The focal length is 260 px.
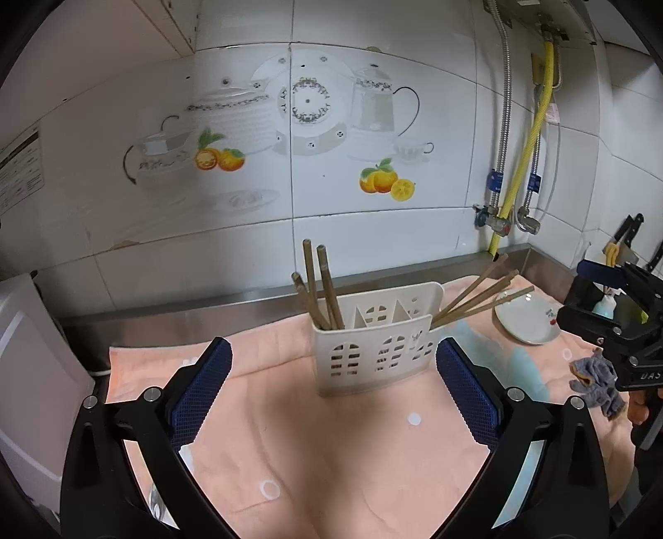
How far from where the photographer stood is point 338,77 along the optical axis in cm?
27.0

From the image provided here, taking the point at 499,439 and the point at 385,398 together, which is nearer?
the point at 499,439

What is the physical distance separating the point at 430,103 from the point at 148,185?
0.429 meters

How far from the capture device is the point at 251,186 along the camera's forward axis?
1.021 feet

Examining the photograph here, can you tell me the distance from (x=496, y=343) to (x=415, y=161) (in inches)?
15.12

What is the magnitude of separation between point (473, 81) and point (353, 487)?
0.647 metres

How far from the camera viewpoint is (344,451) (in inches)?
10.56

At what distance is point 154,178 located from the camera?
10.11 inches

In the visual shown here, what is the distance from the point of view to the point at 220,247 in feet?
1.104

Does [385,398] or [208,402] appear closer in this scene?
[208,402]

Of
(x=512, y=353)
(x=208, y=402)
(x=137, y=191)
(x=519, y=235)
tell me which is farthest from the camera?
(x=519, y=235)

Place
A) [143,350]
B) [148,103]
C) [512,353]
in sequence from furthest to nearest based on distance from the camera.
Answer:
[512,353] → [143,350] → [148,103]

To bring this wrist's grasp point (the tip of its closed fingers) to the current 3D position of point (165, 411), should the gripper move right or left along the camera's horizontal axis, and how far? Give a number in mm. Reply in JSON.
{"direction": "left", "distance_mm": 54}

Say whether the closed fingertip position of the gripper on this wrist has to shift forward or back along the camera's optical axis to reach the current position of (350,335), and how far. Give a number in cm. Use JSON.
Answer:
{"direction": "forward", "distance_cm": 15.4}

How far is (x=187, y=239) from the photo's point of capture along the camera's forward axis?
313 mm

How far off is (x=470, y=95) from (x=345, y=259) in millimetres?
379

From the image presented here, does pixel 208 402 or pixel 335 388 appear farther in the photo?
pixel 335 388

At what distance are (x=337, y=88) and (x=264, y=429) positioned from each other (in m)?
0.468

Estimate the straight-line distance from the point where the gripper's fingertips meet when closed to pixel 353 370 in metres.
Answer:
0.221

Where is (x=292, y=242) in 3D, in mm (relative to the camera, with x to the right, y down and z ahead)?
(-61, -37, 371)

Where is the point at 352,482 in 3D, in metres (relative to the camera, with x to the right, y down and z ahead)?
(0.023, 0.260, 0.228)

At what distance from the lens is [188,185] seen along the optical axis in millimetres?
280

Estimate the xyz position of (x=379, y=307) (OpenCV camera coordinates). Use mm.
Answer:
(65, 56, 356)

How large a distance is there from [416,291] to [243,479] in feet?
1.165

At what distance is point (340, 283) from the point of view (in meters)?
0.412

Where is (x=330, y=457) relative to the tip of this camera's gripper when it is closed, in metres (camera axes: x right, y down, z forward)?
(-0.003, 0.206, 0.130)

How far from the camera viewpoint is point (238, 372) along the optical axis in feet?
1.168
